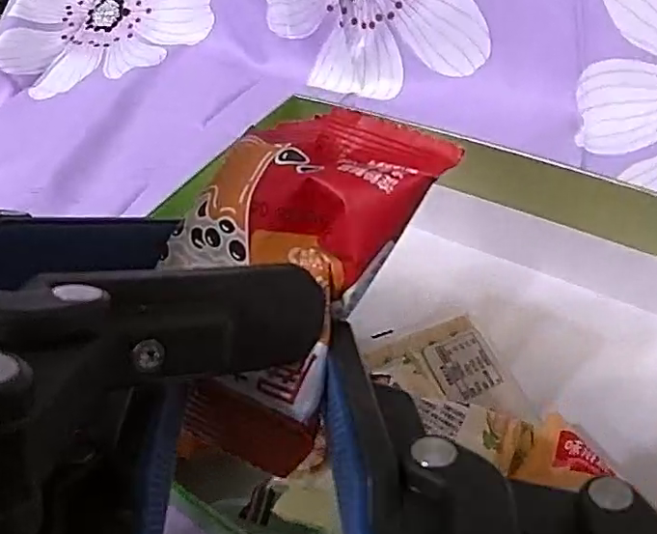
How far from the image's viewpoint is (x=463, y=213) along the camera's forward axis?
0.301m

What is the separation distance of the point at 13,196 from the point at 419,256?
11.25 inches

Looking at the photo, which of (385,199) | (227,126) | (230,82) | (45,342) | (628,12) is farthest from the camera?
(230,82)

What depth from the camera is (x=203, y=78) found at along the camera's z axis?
1.575 ft

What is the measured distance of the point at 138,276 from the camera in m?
0.084

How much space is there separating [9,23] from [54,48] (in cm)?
5.8

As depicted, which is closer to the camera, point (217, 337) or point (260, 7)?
point (217, 337)

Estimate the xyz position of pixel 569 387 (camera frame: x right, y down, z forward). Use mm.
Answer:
(110, 57, 252)

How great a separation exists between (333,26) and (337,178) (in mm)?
383

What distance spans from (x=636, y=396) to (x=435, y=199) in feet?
0.472

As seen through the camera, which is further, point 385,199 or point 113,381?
point 385,199

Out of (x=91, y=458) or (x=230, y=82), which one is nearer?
(x=91, y=458)

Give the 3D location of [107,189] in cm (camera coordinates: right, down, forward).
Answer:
(-15.2, -5.2, 38.7)

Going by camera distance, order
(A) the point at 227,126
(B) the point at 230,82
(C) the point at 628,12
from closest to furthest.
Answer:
(C) the point at 628,12
(A) the point at 227,126
(B) the point at 230,82

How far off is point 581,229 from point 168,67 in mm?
388

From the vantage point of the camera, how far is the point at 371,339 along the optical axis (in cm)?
26.8

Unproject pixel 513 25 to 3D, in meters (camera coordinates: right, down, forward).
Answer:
(0.138, -0.169, 0.389)

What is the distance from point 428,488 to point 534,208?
218mm

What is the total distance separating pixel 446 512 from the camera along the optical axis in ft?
0.243

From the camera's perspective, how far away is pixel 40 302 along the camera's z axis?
0.066 m

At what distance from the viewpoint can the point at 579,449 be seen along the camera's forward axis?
0.187m

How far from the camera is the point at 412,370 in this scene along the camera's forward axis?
0.824 ft

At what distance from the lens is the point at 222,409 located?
11.7 cm
